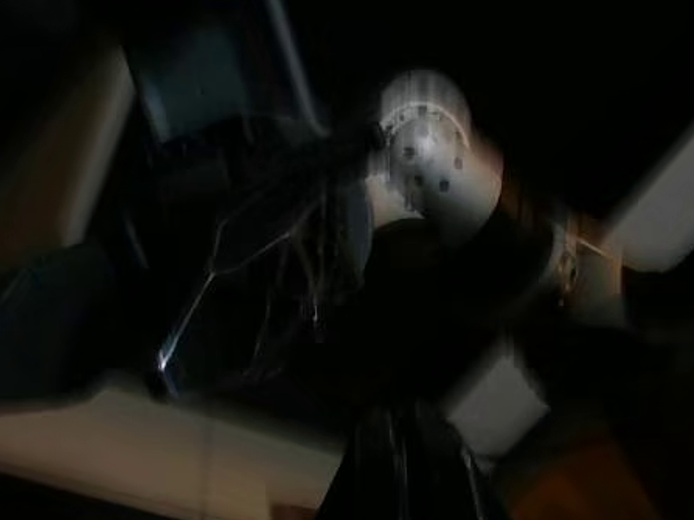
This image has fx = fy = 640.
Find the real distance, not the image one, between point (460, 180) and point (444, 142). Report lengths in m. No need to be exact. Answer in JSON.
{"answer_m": 0.02}

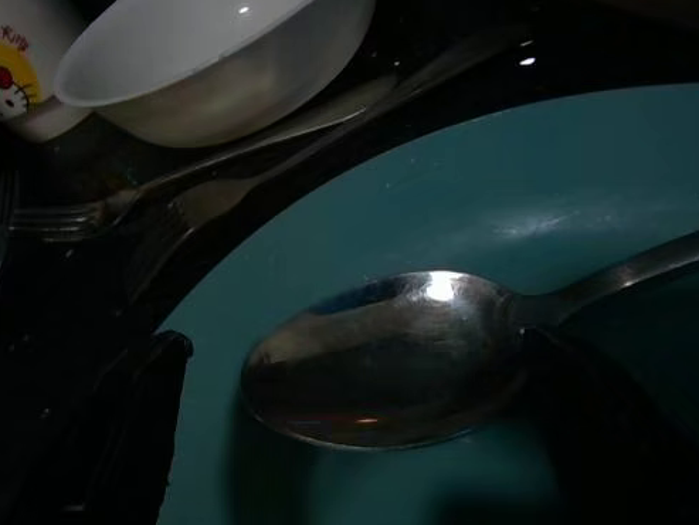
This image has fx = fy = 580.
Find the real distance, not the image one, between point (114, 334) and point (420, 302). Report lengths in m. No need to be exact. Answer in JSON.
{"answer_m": 0.11}

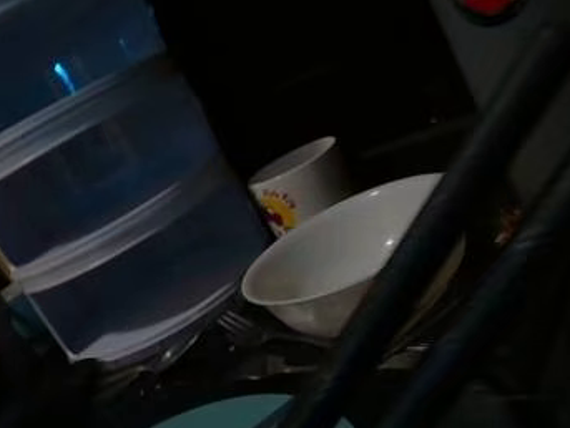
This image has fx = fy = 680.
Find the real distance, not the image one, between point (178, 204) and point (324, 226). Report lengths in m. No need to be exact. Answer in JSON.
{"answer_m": 0.12}

